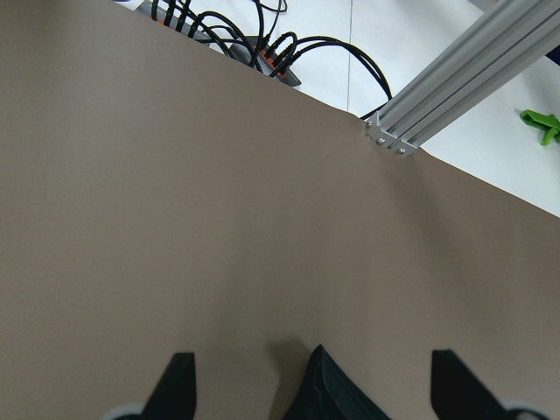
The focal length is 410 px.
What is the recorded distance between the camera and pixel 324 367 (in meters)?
0.34

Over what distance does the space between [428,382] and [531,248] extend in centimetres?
33.5

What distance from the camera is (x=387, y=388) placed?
35.8 cm

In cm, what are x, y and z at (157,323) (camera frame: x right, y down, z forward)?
(-8.9, 8.1, 29.6)

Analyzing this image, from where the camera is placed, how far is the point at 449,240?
0.51 m

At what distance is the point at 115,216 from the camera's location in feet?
1.05

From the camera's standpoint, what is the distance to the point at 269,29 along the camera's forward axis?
612mm

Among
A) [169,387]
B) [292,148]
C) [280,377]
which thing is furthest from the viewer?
[292,148]

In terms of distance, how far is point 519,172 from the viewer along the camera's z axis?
0.75m

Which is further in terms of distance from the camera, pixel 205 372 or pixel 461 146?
pixel 461 146

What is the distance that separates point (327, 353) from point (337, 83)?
43.4cm

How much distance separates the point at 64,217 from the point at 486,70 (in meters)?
0.40

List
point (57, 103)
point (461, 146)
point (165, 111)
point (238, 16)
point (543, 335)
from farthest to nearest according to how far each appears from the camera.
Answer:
point (461, 146) > point (238, 16) > point (543, 335) > point (165, 111) > point (57, 103)

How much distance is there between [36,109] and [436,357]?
0.34 m

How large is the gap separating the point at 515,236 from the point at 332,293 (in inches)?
14.28

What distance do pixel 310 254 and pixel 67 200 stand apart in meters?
0.21

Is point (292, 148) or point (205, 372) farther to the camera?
point (292, 148)

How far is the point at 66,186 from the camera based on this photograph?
1.030 ft

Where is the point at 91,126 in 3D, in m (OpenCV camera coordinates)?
(-0.161, -0.073, 0.347)

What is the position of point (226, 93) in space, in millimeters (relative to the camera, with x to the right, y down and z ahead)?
(-58, -127, 435)

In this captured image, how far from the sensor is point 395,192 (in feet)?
1.65

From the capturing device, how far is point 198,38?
1.686ft

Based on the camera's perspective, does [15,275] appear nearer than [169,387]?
No
